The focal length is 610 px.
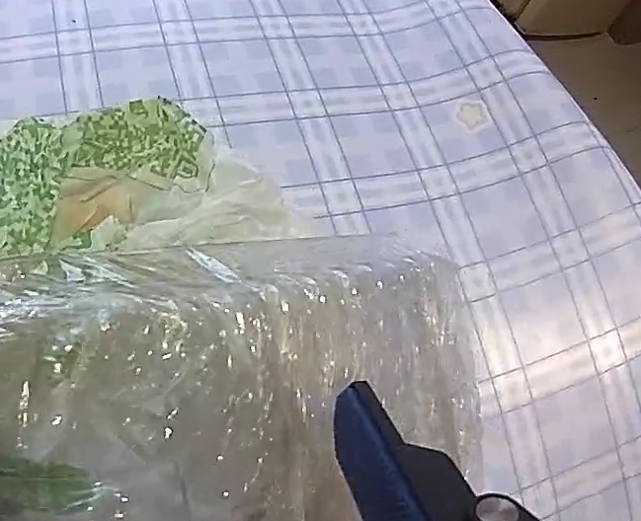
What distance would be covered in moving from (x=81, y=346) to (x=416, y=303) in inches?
3.53

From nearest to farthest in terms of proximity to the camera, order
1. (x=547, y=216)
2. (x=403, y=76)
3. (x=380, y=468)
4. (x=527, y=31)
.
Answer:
(x=380, y=468) → (x=547, y=216) → (x=403, y=76) → (x=527, y=31)

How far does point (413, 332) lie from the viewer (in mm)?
158

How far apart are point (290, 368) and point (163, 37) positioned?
0.208m

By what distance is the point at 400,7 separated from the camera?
0.328 meters

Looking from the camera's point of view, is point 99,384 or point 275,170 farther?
point 275,170

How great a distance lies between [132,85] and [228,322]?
17.9cm

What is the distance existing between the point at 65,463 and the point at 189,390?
28 mm

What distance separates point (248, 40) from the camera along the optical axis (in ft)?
0.949

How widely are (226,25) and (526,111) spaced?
161 millimetres

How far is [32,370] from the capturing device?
0.096m

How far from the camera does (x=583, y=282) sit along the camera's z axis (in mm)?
271

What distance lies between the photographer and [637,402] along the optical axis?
25.1 centimetres

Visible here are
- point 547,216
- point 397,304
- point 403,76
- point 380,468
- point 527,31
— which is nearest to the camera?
point 380,468

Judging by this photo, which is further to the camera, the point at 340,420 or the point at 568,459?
the point at 568,459

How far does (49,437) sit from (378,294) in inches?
3.33

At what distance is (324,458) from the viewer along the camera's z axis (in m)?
0.129

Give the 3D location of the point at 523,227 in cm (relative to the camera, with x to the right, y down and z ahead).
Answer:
(9.9, -1.5, 28.1)

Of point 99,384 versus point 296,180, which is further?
point 296,180

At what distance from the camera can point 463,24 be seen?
1.048 feet

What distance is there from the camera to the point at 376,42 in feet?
1.037

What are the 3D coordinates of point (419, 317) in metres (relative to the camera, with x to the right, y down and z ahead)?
(0.027, 0.015, 0.161)

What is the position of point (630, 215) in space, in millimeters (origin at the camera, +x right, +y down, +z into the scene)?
(159, -20, 278)
